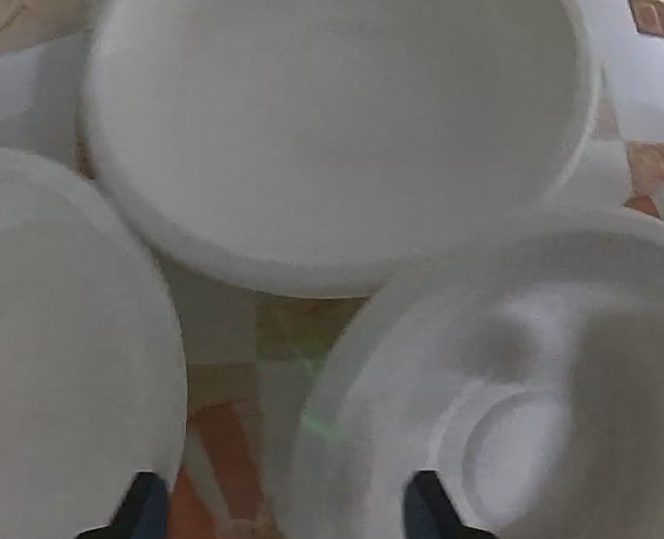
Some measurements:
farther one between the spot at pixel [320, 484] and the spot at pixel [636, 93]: spot at pixel [636, 93]
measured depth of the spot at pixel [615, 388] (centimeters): 13.3
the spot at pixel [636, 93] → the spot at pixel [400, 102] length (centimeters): 8.4
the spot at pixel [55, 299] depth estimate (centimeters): 14.6
